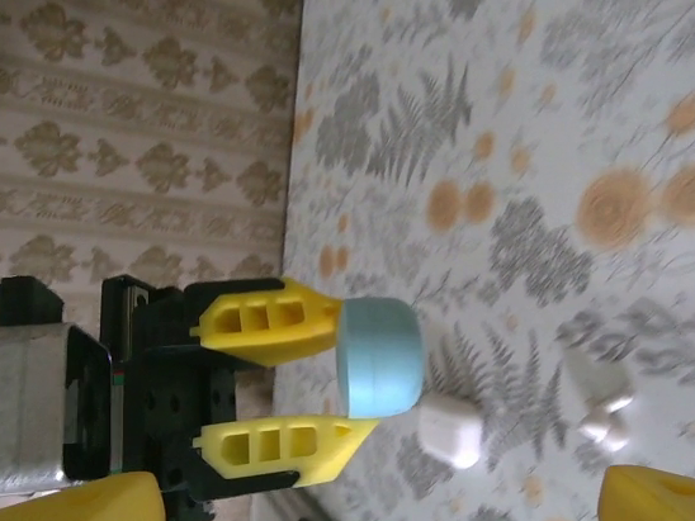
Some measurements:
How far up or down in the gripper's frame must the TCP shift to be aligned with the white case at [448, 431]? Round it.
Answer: Down 15 centimetres.
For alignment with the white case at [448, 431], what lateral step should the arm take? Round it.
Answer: Right 5 centimetres.
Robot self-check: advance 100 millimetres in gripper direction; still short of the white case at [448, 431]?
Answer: Yes.
